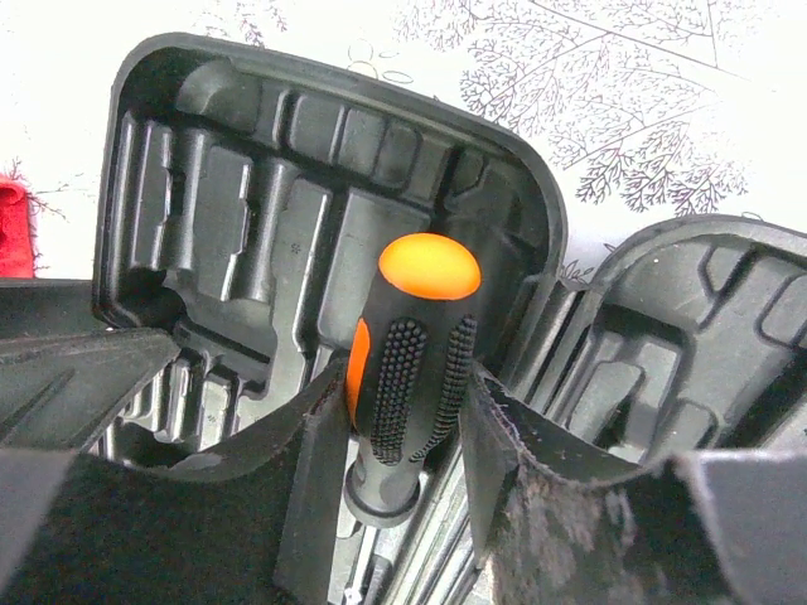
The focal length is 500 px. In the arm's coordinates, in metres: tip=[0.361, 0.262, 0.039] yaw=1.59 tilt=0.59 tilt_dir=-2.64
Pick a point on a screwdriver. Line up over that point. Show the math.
Screwdriver: pixel (416, 330)
Spot straight below the gripper: (405, 369)
Gap right in the picture ≈ 0.011 m
Gap up in the picture ≈ 0.025 m
Picture right, in the arm's axes = (cos(yaw), sin(yaw)) = (cos(1.59), sin(1.59)) = (-0.019, 1.000)
Picture up, in the arm's axes = (-sin(yaw), cos(yaw)) = (-1.000, -0.019)
Move = gap right * picture right + gap up * picture up = 0.011 * (-0.019, 1.000) + 0.025 * (-1.000, -0.019) = (-0.025, 0.011) m
Goal = tip + move = (0.361, 0.262) + (-0.025, 0.011) = (0.336, 0.273) m
Length of the move = sqrt((-0.025)^2 + 0.011^2) = 0.027 m
Lined up before the move (within 0.02 m)? 0.027 >= 0.02, so no
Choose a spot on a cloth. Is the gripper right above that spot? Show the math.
Cloth: pixel (660, 106)
Spot straight below the gripper: (405, 369)
Gap right in the picture ≈ 0.063 m
Gap up in the picture ≈ 0.075 m
Picture right, in the arm's axes = (cos(yaw), sin(yaw)) = (cos(1.59), sin(1.59)) = (-0.019, 1.000)
Picture up, in the arm's axes = (-sin(yaw), cos(yaw)) = (-1.000, -0.019)
Move = gap right * picture right + gap up * picture up = 0.063 * (-0.019, 1.000) + 0.075 * (-1.000, -0.019) = (-0.076, 0.062) m
Goal = tip + move = (0.361, 0.262) + (-0.076, 0.062) = (0.285, 0.324) m
Length of the move = sqrt((-0.076)^2 + 0.062^2) = 0.098 m
Lined up (within 0.02 m)? 0.098 >= 0.02, so no
